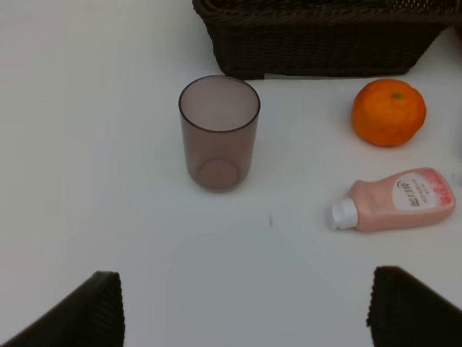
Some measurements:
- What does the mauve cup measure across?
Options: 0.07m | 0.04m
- 0.07m
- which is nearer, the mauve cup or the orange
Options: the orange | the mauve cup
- the mauve cup
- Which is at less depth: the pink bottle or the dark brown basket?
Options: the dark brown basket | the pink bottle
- the pink bottle
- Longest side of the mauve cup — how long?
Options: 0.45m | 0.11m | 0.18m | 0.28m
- 0.11m
